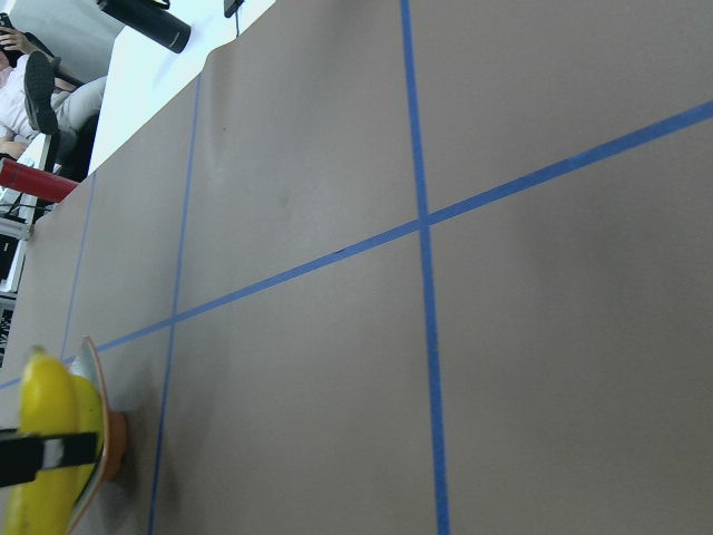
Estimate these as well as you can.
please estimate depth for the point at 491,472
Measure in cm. 32 cm
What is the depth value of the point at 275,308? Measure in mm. 520 mm
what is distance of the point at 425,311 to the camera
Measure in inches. 15 in
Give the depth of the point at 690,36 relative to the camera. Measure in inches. 12 in
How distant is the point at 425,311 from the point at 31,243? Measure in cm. 124 cm
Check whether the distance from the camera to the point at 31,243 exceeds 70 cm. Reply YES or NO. YES
